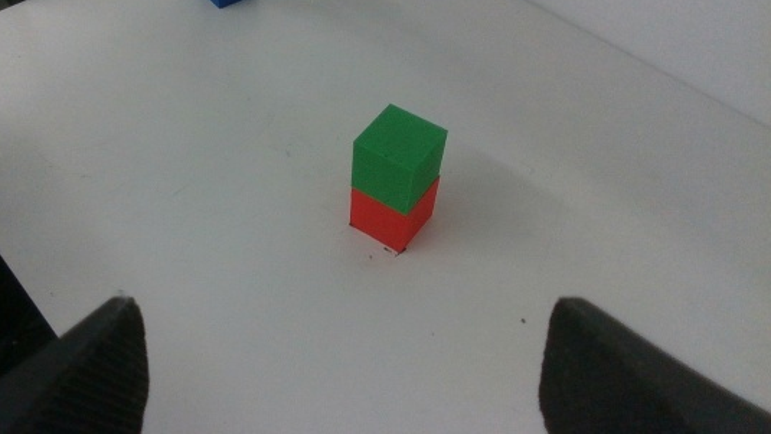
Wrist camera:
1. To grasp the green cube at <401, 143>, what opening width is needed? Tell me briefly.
Best guess: 67 mm.
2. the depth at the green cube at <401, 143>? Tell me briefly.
The depth is 462 mm.
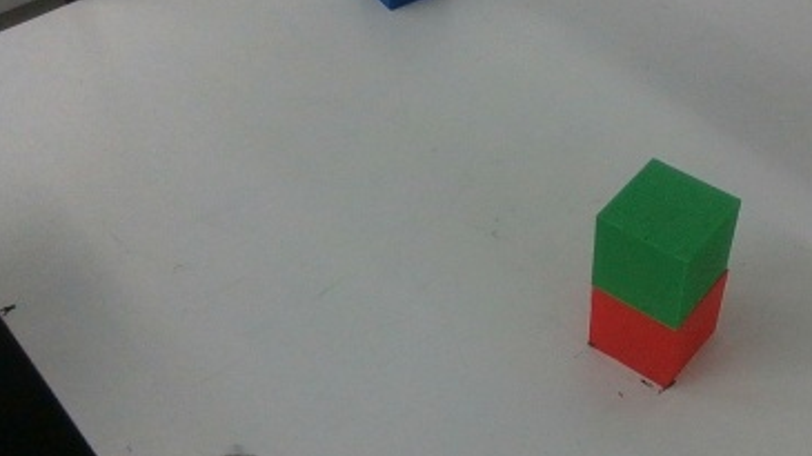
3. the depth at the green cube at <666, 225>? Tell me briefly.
The depth is 459 mm.
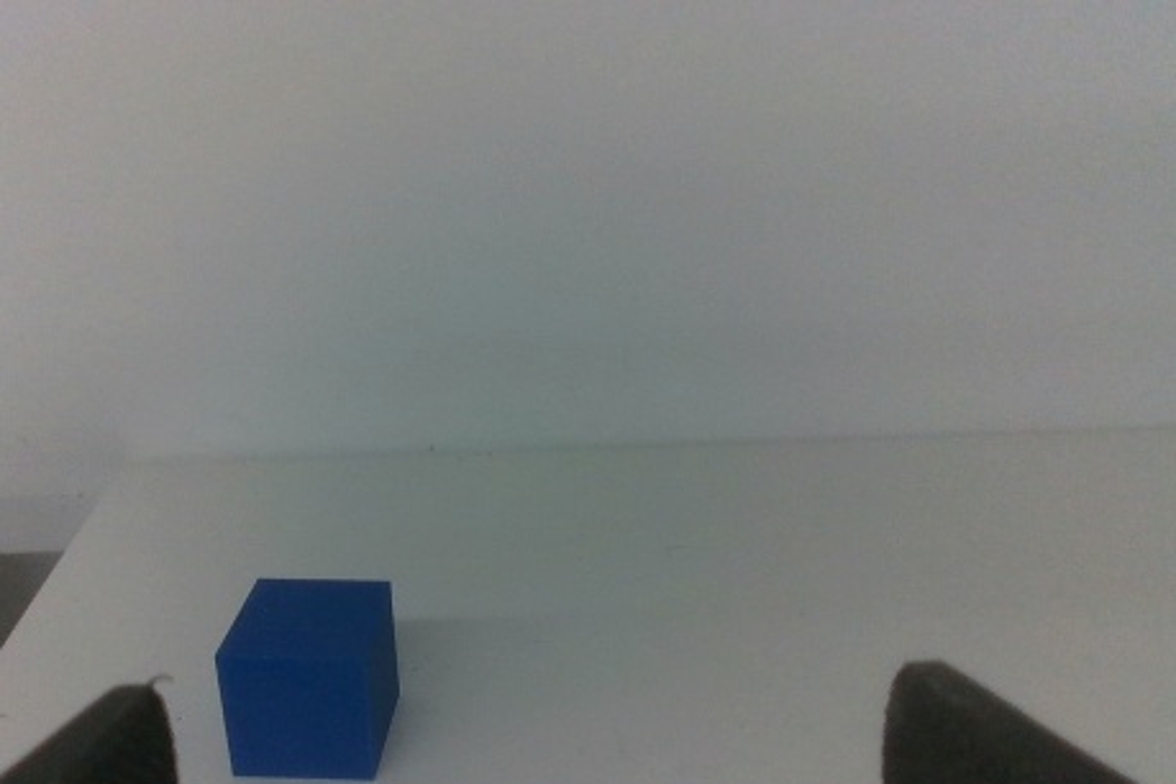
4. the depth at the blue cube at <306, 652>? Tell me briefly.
The depth is 384 mm.
